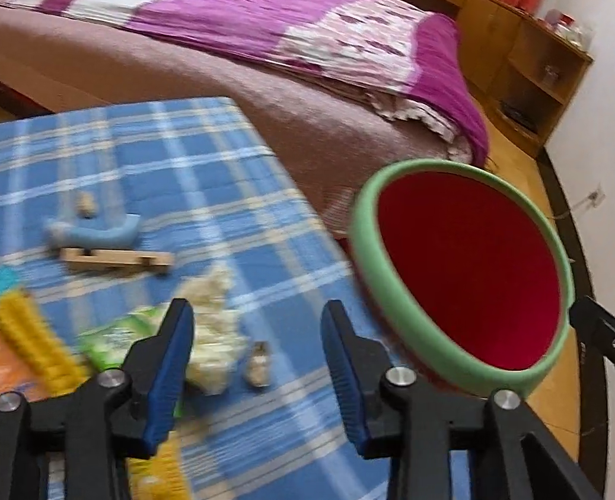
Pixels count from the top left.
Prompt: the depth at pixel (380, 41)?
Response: About 91.7 centimeters

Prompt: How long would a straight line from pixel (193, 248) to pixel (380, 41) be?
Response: About 93.9 centimeters

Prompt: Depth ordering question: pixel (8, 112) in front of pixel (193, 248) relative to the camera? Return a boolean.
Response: False

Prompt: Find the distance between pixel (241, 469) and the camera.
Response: About 17.0 centimeters

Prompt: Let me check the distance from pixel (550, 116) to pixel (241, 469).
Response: About 262.8 centimeters

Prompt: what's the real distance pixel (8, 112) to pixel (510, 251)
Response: About 166.0 centimeters

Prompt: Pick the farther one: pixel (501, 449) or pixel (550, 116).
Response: Pixel (550, 116)

